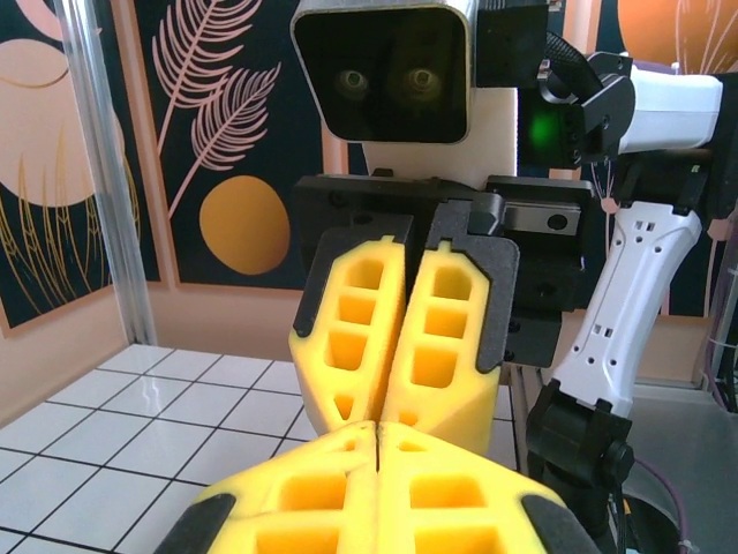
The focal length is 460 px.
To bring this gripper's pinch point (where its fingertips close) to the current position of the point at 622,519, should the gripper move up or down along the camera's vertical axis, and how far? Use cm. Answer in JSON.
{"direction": "down", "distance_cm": 19.5}

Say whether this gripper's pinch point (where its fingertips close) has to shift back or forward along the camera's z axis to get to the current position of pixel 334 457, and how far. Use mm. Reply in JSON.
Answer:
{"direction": "back", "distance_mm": 19}

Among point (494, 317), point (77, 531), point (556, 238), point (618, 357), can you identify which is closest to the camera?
point (494, 317)

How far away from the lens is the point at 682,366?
2.314ft

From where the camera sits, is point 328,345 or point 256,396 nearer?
point 328,345

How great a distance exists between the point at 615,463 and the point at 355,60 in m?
0.411

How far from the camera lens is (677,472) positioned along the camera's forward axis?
0.534m

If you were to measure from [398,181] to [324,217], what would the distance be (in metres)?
0.028

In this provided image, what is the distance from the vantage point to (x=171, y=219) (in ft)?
2.779

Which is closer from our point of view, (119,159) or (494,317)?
(494,317)

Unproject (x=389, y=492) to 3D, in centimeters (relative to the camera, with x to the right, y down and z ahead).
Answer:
(0.3, 3.0, 6.5)

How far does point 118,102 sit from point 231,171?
0.235m

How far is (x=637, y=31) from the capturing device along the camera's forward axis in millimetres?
601

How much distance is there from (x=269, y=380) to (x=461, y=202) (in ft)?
2.166

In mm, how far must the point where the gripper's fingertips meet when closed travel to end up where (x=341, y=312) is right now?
43

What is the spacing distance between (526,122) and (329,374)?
18.3 cm

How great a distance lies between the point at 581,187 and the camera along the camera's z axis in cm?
14.7

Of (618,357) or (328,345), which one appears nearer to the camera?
(328,345)

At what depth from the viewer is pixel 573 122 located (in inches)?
8.80

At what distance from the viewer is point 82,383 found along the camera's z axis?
29.25 inches

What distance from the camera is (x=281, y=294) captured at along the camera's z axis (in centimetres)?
84.2

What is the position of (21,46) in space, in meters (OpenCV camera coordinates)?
(-0.514, -0.346, 0.673)

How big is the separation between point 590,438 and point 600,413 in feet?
0.075

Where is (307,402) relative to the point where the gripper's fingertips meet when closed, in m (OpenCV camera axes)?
(-0.017, -0.001, 0.028)

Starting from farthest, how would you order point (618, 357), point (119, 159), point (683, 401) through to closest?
1. point (119, 159)
2. point (683, 401)
3. point (618, 357)

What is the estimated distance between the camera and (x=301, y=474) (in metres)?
0.071

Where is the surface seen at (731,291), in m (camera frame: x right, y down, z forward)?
(0.510, 0.017, 0.631)
